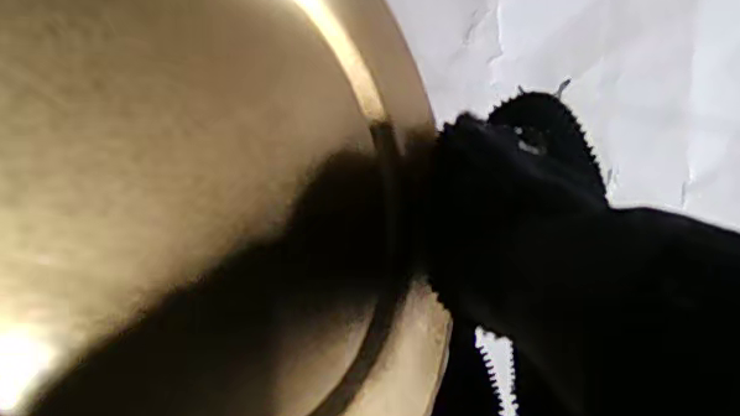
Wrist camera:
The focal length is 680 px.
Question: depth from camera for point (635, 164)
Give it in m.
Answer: It's about 0.290 meters away.

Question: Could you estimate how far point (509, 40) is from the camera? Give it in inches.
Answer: 12.3 inches.

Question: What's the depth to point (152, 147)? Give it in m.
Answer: Its depth is about 0.081 meters.

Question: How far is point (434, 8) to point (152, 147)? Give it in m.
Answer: It comes to 0.262 meters.

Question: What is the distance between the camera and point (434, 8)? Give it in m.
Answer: Point (434, 8) sits about 0.322 meters away.

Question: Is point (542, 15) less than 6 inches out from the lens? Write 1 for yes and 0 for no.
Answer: 0

